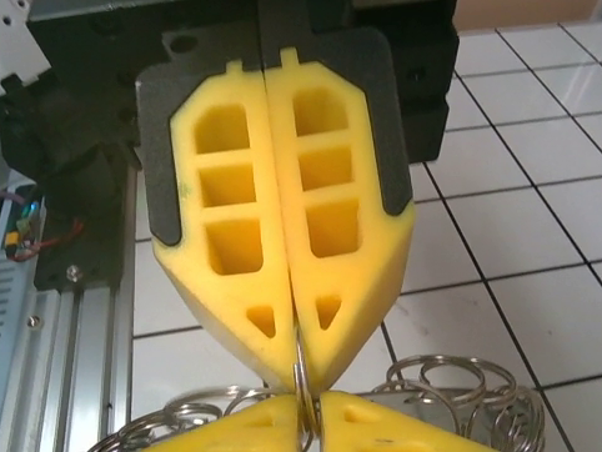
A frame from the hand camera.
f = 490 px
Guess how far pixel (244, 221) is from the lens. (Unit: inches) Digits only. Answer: 3.8
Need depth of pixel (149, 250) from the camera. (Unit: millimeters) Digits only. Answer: 445
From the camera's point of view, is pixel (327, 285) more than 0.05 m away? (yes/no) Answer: yes
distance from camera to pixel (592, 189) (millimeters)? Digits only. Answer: 501
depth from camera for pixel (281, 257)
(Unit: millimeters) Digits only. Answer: 93
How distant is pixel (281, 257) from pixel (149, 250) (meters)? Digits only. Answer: 0.377
